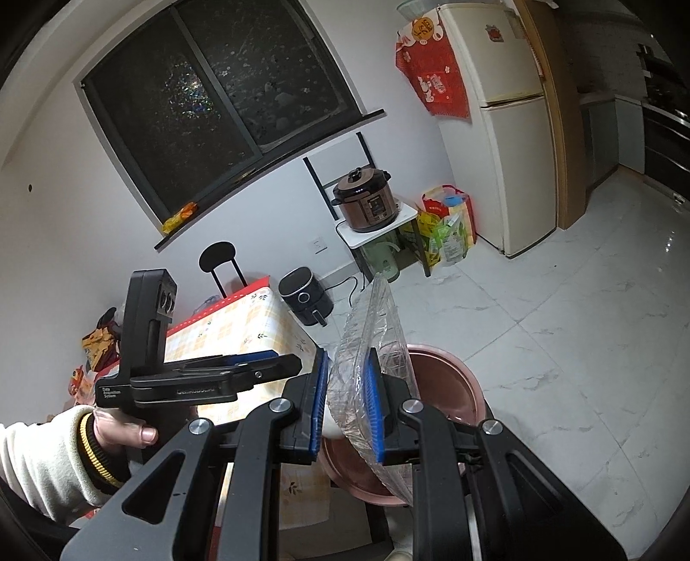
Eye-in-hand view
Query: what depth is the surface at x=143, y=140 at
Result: 1.068 metres
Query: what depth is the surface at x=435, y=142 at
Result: 1.436 metres
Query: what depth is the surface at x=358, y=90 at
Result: 1.180 metres
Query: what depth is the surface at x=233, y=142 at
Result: 1.283 metres
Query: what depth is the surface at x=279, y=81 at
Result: 1.171 metres
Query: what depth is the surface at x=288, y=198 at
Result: 1.447 metres
